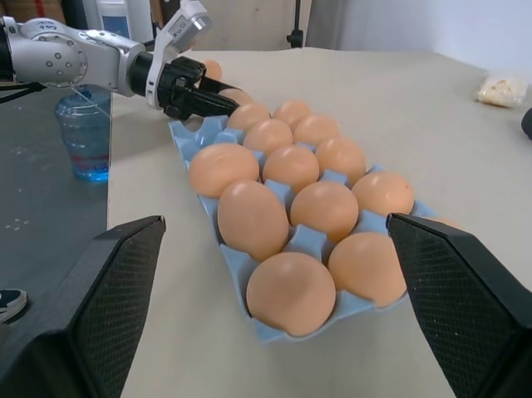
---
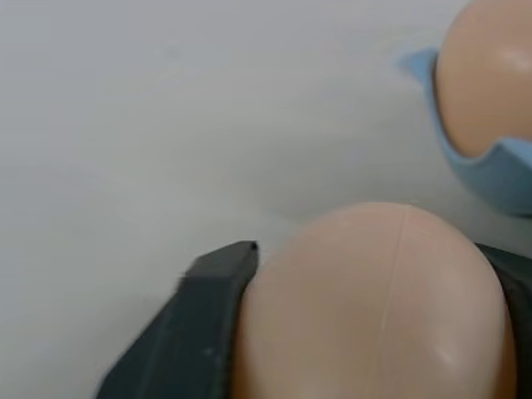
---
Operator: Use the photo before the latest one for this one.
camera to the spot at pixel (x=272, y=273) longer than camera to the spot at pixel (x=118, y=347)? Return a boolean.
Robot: true
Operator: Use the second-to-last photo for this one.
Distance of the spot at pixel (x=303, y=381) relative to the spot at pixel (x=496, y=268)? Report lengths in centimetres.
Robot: 12.3cm
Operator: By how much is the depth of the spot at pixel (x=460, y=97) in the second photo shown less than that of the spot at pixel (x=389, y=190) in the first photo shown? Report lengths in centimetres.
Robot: 10.5cm
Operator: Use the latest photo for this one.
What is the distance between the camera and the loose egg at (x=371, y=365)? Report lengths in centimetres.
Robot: 6.4cm
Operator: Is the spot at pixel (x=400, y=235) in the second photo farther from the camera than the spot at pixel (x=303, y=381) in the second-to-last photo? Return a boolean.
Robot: false
